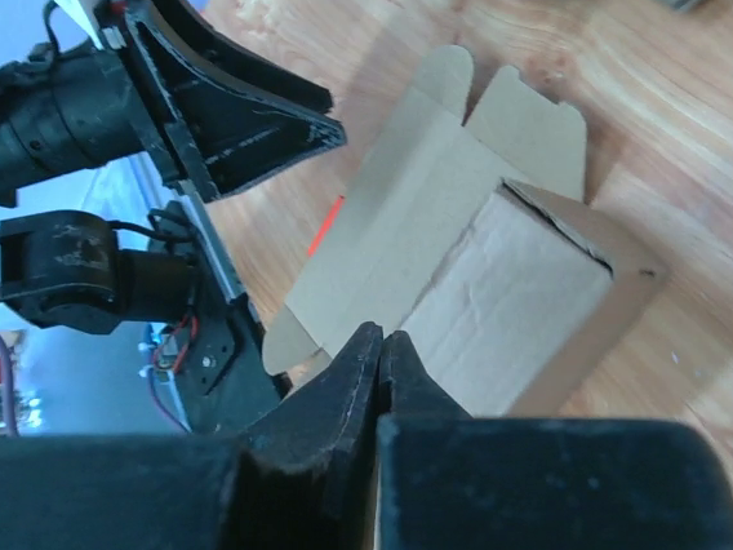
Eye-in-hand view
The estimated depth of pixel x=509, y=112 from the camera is 300 millimetres.
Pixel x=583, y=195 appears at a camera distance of 265 millimetres.
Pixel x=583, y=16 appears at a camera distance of 274 millimetres.
